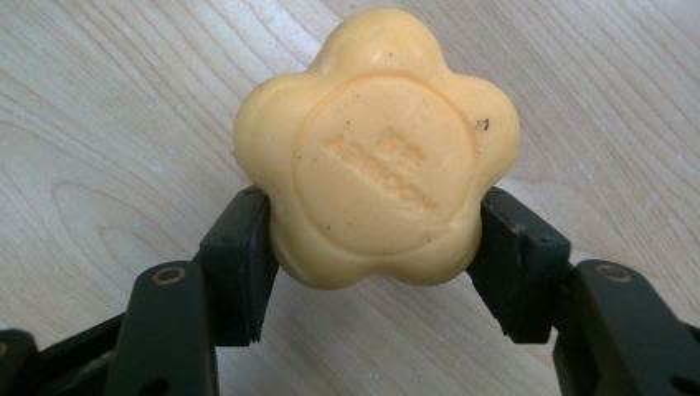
I'm about to grab the yellow flower-shaped soap. How wide is it? [millimeters] -> Approx. 56 mm.
How far does the yellow flower-shaped soap lie from the point of view of this shot? [millimeters] -> Approx. 66 mm.
